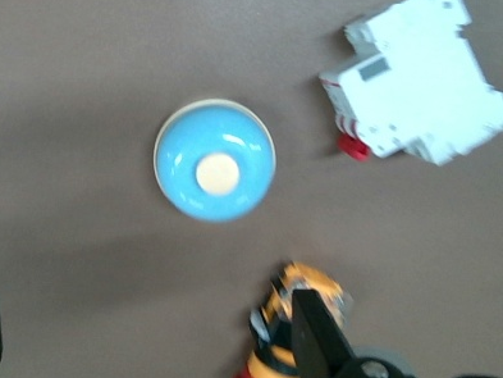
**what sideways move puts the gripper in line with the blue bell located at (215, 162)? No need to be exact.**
Right by 3 cm

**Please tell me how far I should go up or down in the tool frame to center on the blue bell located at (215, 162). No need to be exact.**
Up by 3 cm

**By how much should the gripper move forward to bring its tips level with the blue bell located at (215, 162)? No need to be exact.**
7 cm

